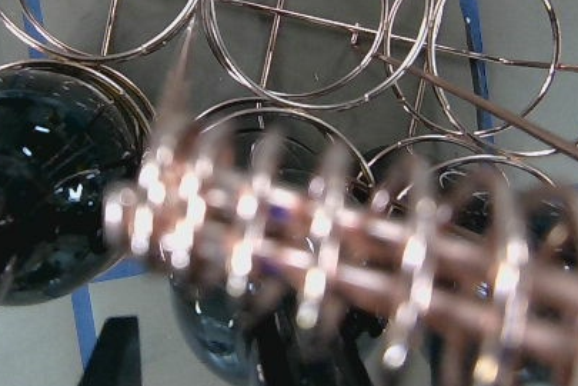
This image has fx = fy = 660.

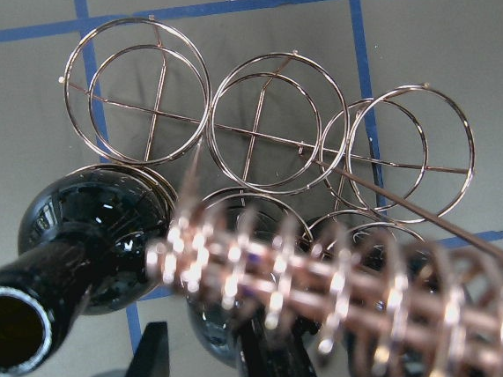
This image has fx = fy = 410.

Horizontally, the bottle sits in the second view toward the left.
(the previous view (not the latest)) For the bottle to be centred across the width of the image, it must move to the right.
